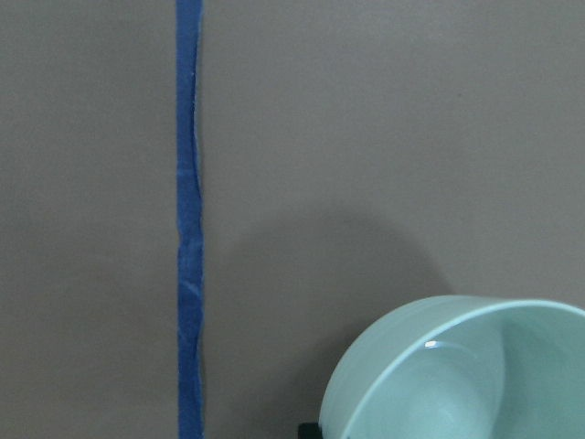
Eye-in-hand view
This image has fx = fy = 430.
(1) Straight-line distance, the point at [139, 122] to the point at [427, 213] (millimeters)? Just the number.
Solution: 128
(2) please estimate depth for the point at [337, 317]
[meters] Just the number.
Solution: 0.185
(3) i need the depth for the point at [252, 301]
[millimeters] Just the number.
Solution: 177
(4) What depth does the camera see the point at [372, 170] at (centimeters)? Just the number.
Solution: 18.6
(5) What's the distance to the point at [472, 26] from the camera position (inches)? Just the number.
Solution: 7.6
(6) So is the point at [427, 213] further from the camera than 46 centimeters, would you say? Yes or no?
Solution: No
